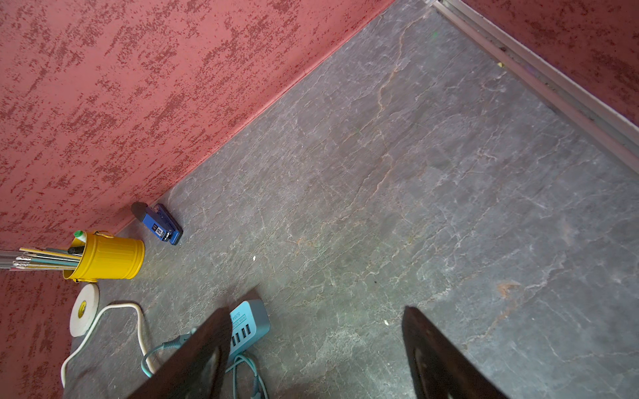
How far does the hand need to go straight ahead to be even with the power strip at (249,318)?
About 15.7 centimetres.
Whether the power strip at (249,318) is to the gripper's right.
nope
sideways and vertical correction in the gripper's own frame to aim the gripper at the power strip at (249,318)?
9.9 centimetres to the left, 21.1 centimetres down.
